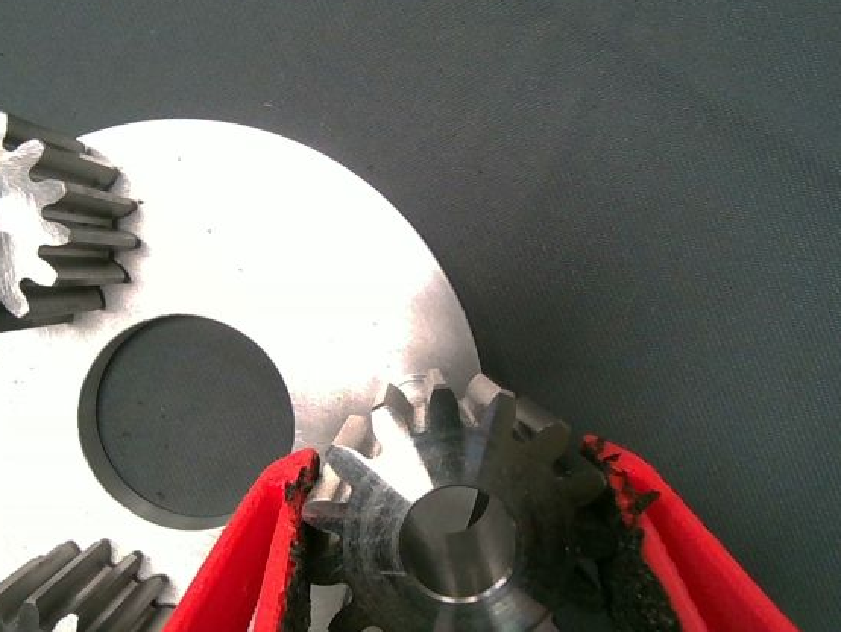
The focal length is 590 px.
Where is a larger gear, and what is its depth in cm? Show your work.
Position in the image: (471, 573)
Edges: (311, 495), (576, 555)
Apparent span = √((576 − 311)² + (555 − 495)²) = 272 px
True span ≈ 3.7 cm
Depth = focal length × true span ÷ apparent span = 590 × 3.7 ÷ 272 = 8.0 cm
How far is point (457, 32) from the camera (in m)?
0.134
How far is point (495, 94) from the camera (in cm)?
13.4
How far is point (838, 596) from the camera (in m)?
0.143
